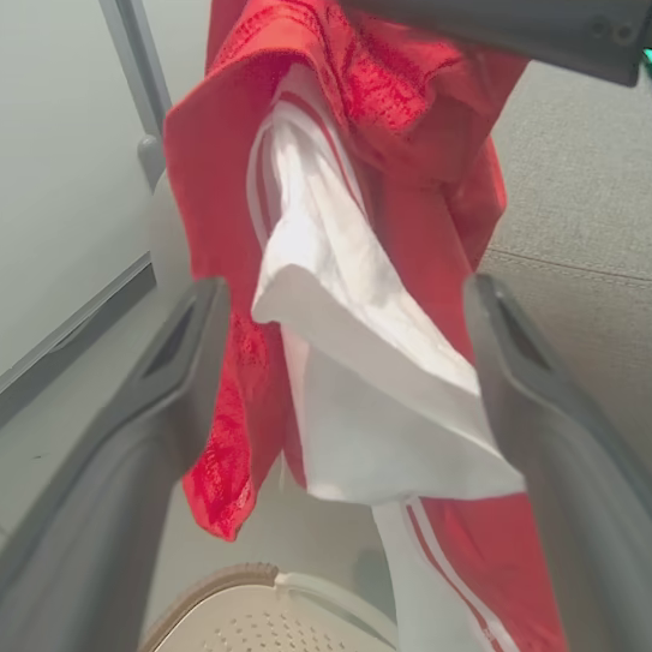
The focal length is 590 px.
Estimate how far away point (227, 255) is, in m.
0.17
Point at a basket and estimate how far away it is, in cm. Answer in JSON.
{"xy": [243, 621], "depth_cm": 44.6}
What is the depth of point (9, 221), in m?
0.70
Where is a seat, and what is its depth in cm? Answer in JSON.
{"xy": [635, 238], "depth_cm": 38.7}
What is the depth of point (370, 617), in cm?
39.9
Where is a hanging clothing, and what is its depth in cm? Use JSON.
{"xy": [369, 94], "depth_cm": 16.1}
